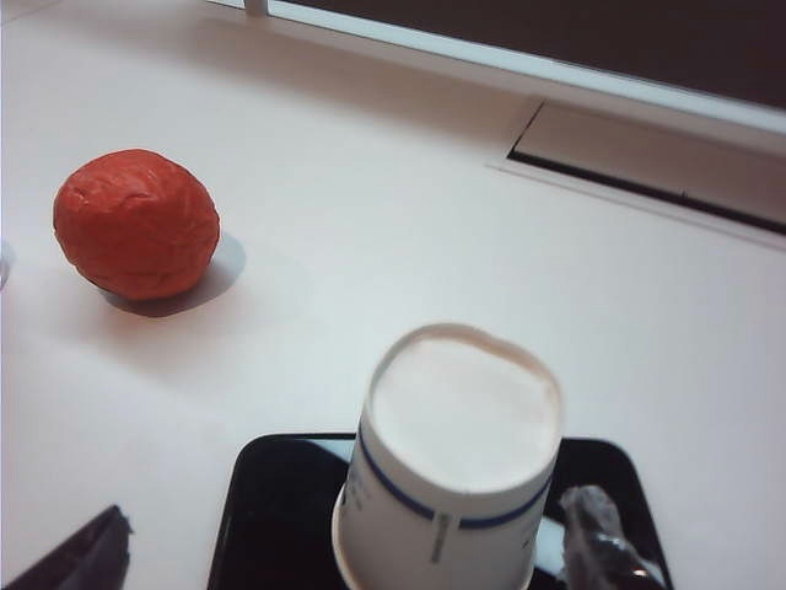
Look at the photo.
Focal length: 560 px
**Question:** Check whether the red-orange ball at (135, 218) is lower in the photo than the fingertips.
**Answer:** no

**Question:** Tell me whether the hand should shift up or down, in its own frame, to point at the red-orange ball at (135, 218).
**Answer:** down

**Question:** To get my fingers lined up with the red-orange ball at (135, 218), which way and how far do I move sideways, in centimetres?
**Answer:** left: 11.5 cm

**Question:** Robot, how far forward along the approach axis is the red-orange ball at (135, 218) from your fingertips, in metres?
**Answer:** 0.170 m

